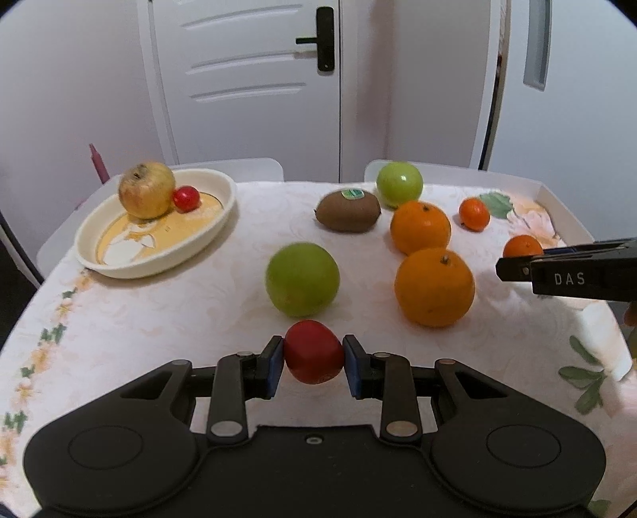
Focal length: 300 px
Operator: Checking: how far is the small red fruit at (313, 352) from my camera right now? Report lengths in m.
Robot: 0.133
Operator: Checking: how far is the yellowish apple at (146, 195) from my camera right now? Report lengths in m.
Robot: 0.286
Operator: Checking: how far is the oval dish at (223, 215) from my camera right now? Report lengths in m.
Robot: 0.269
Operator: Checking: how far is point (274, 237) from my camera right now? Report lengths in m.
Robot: 0.295
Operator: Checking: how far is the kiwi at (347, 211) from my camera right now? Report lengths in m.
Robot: 0.281
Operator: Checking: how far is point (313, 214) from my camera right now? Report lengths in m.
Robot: 0.323
